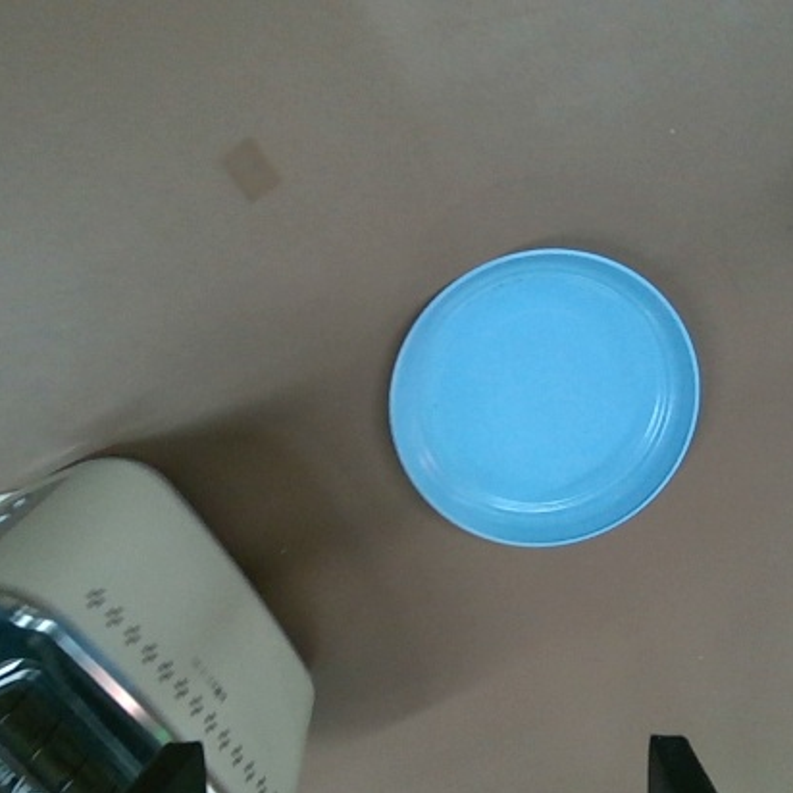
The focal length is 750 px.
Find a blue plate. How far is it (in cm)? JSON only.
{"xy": [543, 403], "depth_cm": 49.4}
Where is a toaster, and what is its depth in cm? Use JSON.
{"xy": [77, 630], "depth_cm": 34.7}
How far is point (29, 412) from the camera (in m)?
0.479
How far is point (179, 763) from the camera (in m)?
0.138
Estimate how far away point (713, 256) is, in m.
0.473
